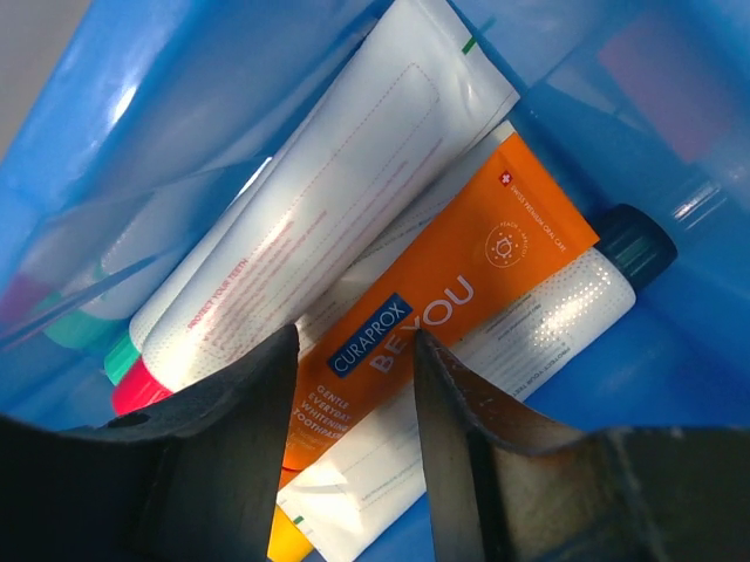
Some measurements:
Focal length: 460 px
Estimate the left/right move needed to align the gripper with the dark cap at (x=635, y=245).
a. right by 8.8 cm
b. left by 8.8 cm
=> a.
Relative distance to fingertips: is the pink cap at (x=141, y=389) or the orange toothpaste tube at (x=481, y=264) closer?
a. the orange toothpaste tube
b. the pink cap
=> a.
